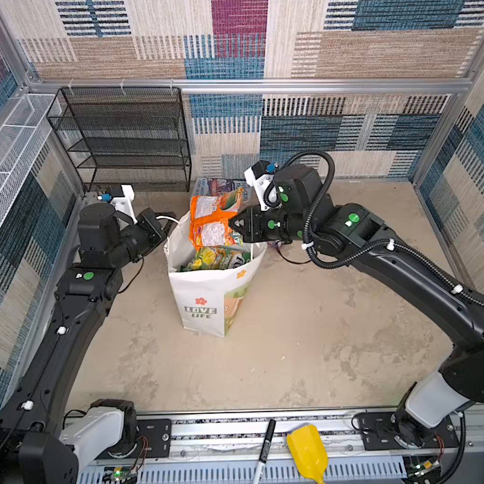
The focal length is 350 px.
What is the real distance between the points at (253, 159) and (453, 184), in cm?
63.3
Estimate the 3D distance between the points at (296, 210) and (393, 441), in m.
0.569
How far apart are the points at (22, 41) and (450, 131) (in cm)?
123.7
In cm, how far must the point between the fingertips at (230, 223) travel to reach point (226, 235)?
2.6
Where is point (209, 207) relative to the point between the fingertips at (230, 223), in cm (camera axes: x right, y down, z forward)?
-4.5, -3.2, 3.7
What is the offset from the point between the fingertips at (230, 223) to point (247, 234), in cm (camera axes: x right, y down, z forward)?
3.2, 1.9, -9.7
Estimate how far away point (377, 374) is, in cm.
83.7
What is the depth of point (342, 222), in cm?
50.7
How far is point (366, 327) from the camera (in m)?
0.908
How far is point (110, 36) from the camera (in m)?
0.875
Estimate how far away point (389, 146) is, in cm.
118.8
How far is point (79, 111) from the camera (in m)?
1.042
